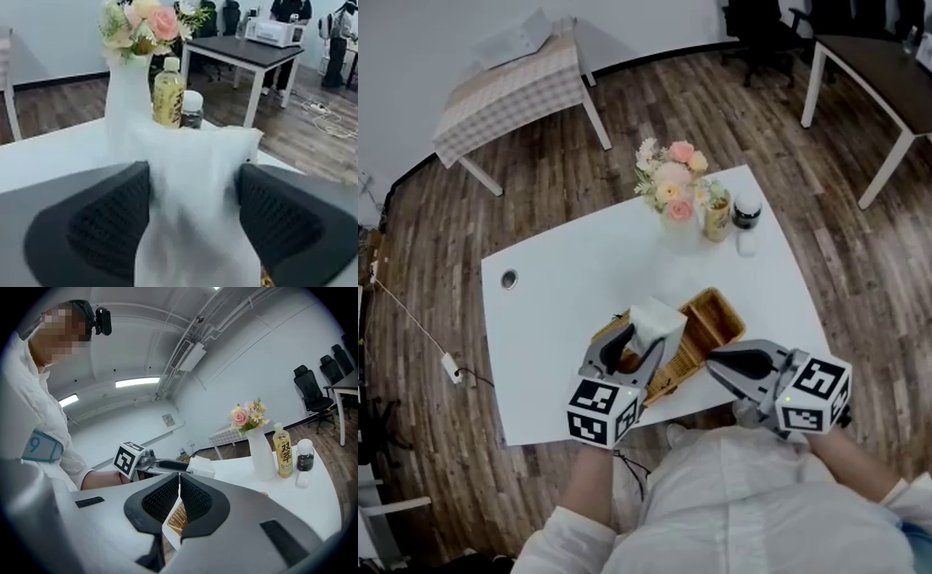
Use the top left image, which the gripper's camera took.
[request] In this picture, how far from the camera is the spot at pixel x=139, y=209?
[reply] 105 mm, roughly.
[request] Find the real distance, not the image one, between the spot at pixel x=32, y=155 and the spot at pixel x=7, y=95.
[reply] About 1202 mm apart.
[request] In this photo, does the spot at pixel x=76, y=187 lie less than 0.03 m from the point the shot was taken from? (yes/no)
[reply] no
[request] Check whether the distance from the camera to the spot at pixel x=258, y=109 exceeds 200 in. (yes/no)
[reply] no
